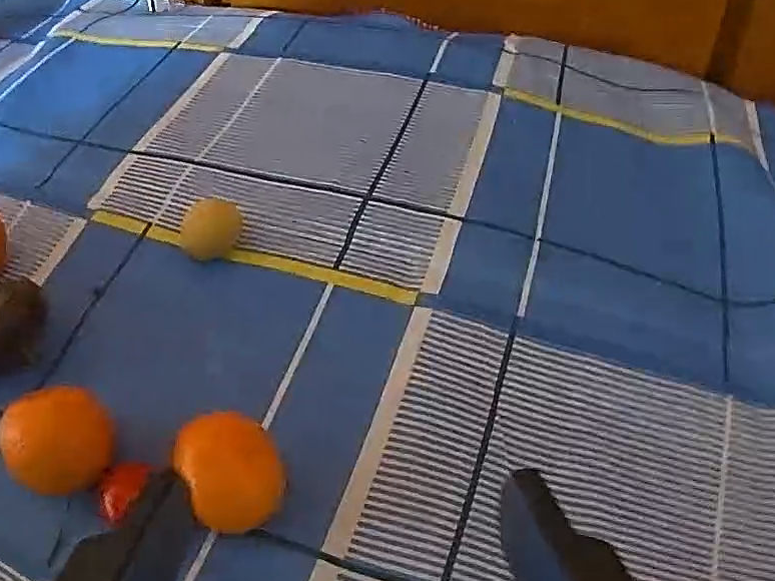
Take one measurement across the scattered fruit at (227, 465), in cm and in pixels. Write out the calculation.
True size ≈ 3.8 cm
Edge pixels: (204, 415), (256, 526)
Apparent size = √((256 − 204)² + (526 − 415)²) = 123 px
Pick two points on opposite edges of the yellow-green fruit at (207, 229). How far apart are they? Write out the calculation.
True size ≈ 2.7 cm
Edge pixels: (179, 229), (241, 229)
Apparent size = 241 − 179 = 62 px
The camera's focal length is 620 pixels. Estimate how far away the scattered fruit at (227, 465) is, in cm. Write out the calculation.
Distance = focal length × true size / apparent size = 620 × 3.8 / 123 = 19.2 cm
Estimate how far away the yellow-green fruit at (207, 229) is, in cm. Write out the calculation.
Distance = focal length × true size / apparent size = 620 × 2.7 / 62 = 27.0 cm
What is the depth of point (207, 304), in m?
0.251
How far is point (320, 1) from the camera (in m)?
0.416
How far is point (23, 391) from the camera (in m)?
0.227
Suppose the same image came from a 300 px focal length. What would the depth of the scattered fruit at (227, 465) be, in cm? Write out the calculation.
Distance = focal length × true size / apparent size = 300 × 3.8 / 123 = 9.3 cm
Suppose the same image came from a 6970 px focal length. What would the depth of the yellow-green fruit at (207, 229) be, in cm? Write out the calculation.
Distance = focal length × true size / apparent size = 6970 × 2.7 / 62 = 303.5 cm
